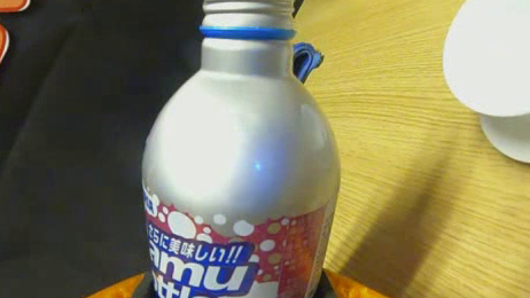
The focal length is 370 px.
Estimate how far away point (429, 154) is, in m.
0.19
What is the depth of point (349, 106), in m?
0.30
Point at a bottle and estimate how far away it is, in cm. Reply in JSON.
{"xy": [238, 149], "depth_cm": 8.9}
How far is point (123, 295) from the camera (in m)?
0.12
